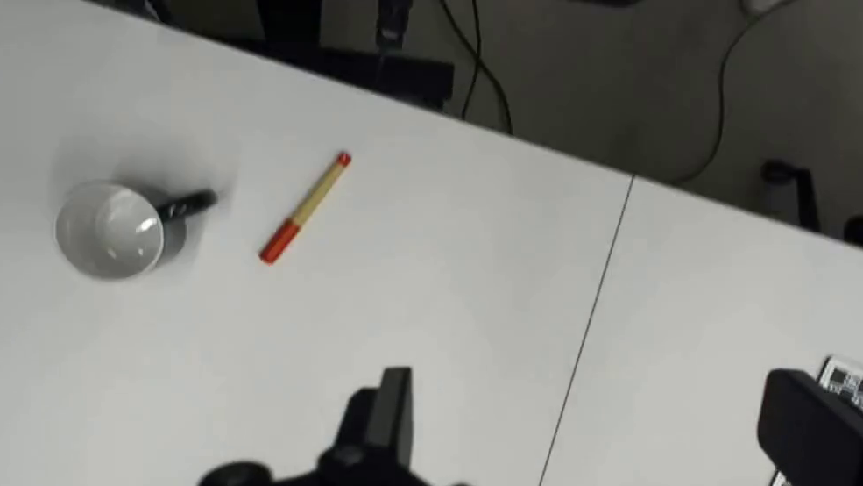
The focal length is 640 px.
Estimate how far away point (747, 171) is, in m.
1.511
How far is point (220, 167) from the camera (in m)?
0.611
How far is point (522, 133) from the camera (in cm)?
141.0
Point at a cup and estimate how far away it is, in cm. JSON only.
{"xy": [120, 235], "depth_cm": 60.2}
